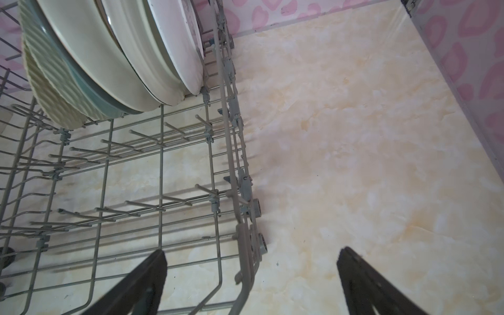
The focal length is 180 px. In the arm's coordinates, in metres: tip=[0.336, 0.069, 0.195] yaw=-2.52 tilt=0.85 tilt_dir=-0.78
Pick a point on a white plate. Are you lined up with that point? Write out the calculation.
White plate: pixel (74, 17)
Spot straight below the gripper: (272, 241)
Error right in the picture ~ -0.174 m
Error up in the picture ~ 0.202 m
Picture right, in the arm's axes = (cos(yaw), sin(yaw)) = (cos(-2.52), sin(-2.52)) = (-0.813, -0.582)
Picture up, in the arm's axes = (-sin(yaw), cos(yaw)) = (0.582, -0.813)
Move = error right * picture right + error up * picture up = -0.174 * (-0.813, -0.582) + 0.202 * (0.582, -0.813) = (0.259, -0.063) m
Goal = tip + move = (0.336, 0.069) + (0.259, -0.063) = (0.595, 0.006) m
Distance to move = sqrt(0.259**2 + (-0.063)**2) = 0.267 m
Lined up (within 0.02 m)? 0.267 >= 0.02, so no
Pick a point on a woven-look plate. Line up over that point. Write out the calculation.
Woven-look plate: pixel (62, 113)
Spot straight below the gripper: (272, 241)
Error right in the picture ~ -0.297 m
Error up in the picture ~ 0.171 m
Picture right, in the arm's axes = (cos(yaw), sin(yaw)) = (cos(-2.52), sin(-2.52)) = (-0.813, -0.582)
Picture up, in the arm's axes = (-sin(yaw), cos(yaw)) = (0.582, -0.813)
Move = error right * picture right + error up * picture up = -0.297 * (-0.813, -0.582) + 0.171 * (0.582, -0.813) = (0.341, 0.034) m
Goal = tip + move = (0.336, 0.069) + (0.341, 0.034) = (0.677, 0.103) m
Distance to move = sqrt(0.341**2 + 0.034**2) = 0.343 m
Lined up before the move (within 0.02 m)? 0.343 >= 0.02, so no
